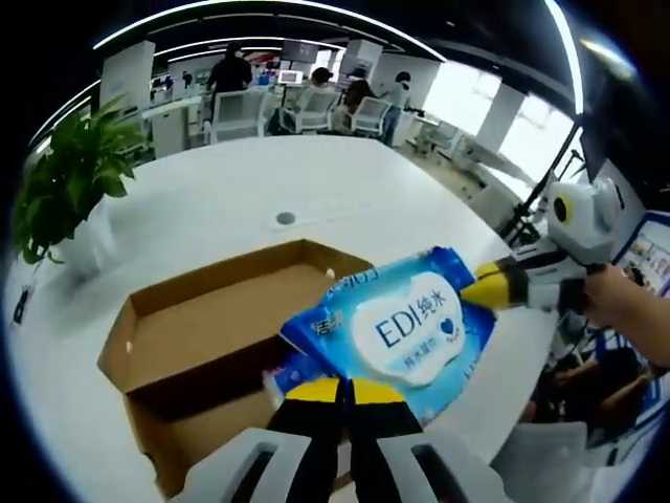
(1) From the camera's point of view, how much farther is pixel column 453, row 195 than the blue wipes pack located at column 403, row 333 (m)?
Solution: 0.64
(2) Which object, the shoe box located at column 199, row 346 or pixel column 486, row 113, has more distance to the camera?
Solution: pixel column 486, row 113
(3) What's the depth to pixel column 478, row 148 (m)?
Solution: 3.33
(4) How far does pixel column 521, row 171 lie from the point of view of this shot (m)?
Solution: 2.88
